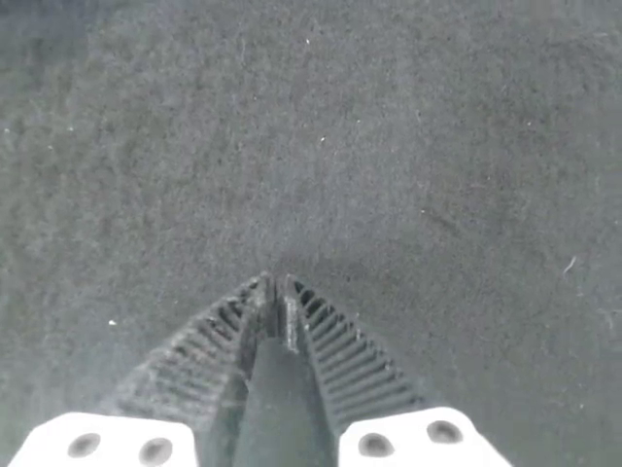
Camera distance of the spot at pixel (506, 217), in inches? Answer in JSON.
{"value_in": 5.9}
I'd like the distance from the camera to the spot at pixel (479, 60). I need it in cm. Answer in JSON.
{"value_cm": 15.2}
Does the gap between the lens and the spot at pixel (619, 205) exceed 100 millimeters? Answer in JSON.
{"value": true}
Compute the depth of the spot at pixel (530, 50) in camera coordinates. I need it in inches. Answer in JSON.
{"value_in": 6.1}
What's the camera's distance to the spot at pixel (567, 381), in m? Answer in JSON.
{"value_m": 0.150}
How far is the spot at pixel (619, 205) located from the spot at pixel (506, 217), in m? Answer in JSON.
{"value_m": 0.043}
